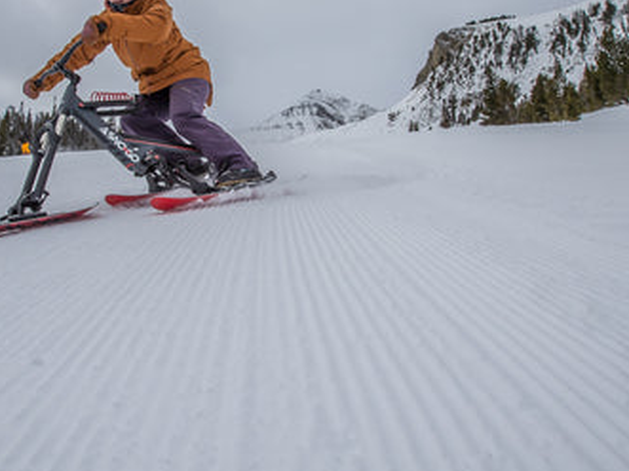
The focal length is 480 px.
Query: What's the depth of the skier seen at (154, 71) in this frame?
Result: 2.77m
Query: distance camera the orange jacket seen at (139, 46)
Result: 2.64m
Query: Is the distance from the camera to the surface at (158, 80) greater than the distance to the surface at (122, 29)? Yes or no?
Result: Yes
